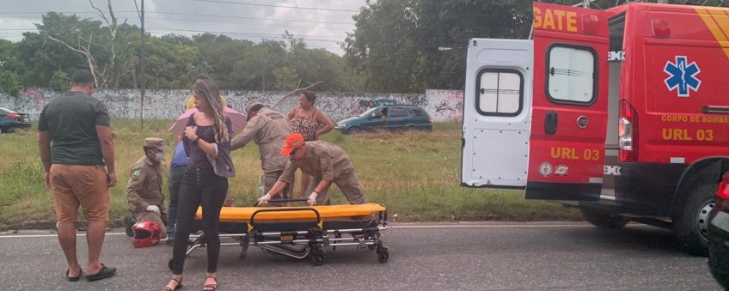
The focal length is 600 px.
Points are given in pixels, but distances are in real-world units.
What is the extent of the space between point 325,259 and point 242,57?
194ft

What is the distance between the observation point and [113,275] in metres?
5.10

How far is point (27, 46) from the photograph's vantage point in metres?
49.5

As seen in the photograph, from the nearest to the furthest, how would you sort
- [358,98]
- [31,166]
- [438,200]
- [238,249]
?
[238,249], [438,200], [31,166], [358,98]

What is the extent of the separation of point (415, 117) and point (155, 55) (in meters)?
35.8

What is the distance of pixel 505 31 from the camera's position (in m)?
29.9

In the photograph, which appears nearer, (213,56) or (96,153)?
(96,153)

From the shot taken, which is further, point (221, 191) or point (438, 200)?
point (438, 200)

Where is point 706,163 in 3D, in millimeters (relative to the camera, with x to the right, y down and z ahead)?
(3347, 177, 5926)

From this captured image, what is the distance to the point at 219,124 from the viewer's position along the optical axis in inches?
183

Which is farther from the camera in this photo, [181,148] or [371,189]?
[371,189]

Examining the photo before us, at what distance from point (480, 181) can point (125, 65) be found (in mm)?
38121

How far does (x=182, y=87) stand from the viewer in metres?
53.7

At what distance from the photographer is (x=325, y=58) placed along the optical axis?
203 ft

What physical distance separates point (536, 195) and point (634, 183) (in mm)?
922

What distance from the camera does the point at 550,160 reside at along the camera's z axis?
5955mm

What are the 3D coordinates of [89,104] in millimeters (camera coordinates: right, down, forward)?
(-2196, -330, 4801)

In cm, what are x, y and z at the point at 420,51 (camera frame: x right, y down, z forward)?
(316, -525, 3381)

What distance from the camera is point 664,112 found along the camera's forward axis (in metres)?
5.88

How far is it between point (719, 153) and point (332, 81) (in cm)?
5619

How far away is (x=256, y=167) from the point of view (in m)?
11.6

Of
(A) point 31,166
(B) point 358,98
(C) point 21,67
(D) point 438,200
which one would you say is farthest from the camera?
(C) point 21,67

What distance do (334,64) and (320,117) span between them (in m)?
55.3
